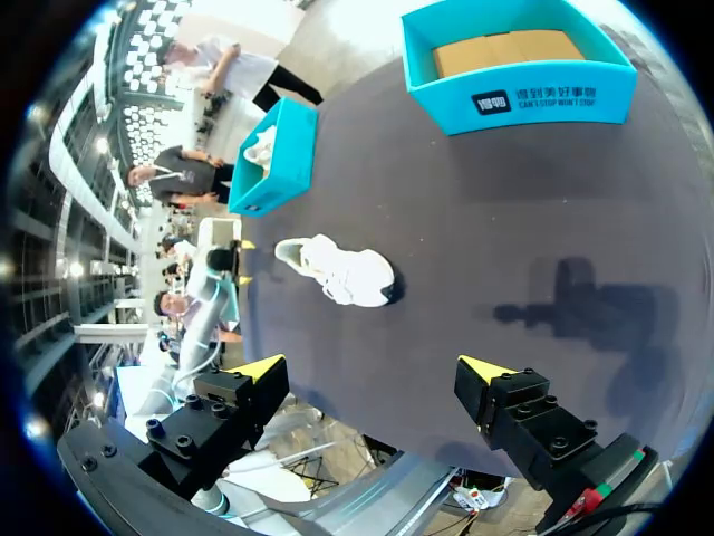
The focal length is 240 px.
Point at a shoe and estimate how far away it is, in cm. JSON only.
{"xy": [355, 278], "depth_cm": 40.6}
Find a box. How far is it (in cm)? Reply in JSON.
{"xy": [257, 195], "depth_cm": 63.5}
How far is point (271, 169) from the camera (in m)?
0.521
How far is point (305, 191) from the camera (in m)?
0.643
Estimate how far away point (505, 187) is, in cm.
31.2
